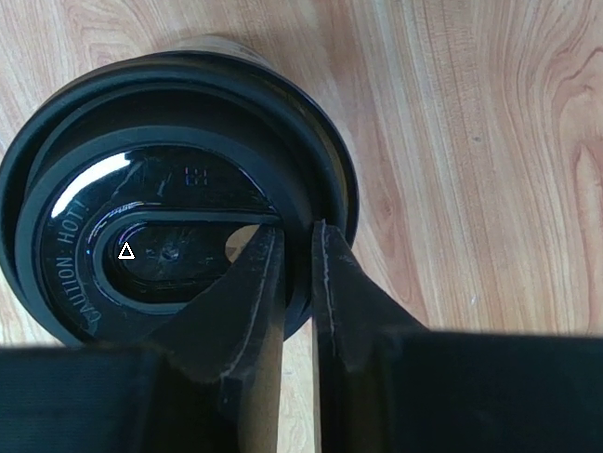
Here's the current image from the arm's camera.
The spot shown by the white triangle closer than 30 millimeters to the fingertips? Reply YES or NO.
NO
